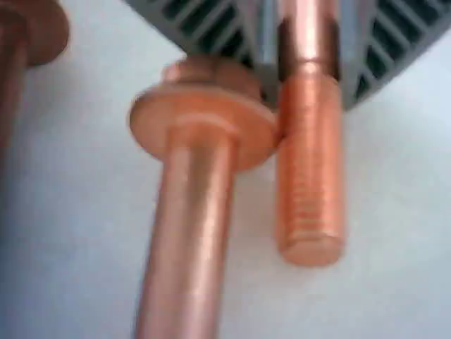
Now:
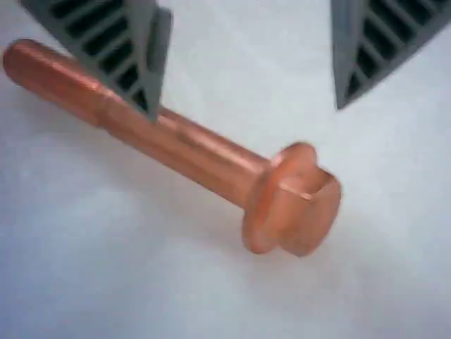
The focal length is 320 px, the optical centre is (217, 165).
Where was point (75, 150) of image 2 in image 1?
out of view
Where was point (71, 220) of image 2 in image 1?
out of view
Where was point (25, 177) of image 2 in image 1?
out of view
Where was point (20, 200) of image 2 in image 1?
out of view
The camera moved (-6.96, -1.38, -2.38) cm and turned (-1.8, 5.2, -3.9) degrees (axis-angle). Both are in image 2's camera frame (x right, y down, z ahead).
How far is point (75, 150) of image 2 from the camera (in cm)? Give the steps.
Same point in image 1: out of view, so can't triangulate
Estimated depth: about 16.1 cm
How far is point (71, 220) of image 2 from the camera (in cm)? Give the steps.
Same point in image 1: out of view, so can't triangulate
Estimated depth: about 18.6 cm
